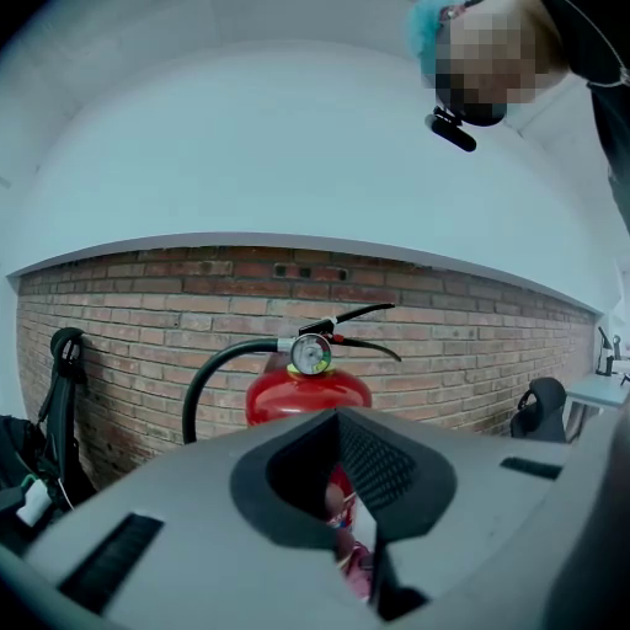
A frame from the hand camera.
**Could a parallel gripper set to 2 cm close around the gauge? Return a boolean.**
false

